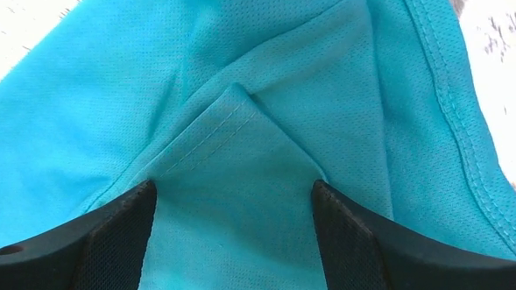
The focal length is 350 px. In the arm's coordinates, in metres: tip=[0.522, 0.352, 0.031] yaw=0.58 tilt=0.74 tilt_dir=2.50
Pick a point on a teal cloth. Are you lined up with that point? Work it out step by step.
Teal cloth: pixel (240, 67)
Where the gripper would land if lowered vertically: (232, 187)
Offset right in the picture ≈ 0.007 m
Offset up in the picture ≈ 0.051 m
Picture right, in the arm's axes = (cos(yaw), sin(yaw)) = (cos(0.58), sin(0.58)) = (0.836, 0.548)
Picture up, in the arm's axes = (-sin(yaw), cos(yaw)) = (-0.548, 0.836)
Move = offset right * picture right + offset up * picture up = 0.007 * (0.836, 0.548) + 0.051 * (-0.548, 0.836) = (-0.022, 0.046) m
New position = tip + move = (0.522, 0.352) + (-0.022, 0.046) = (0.500, 0.398) m
Length of the move = sqrt((-0.022)^2 + 0.046^2) = 0.051 m
Lined up (within 0.02 m)? 0.051 >= 0.02, so no
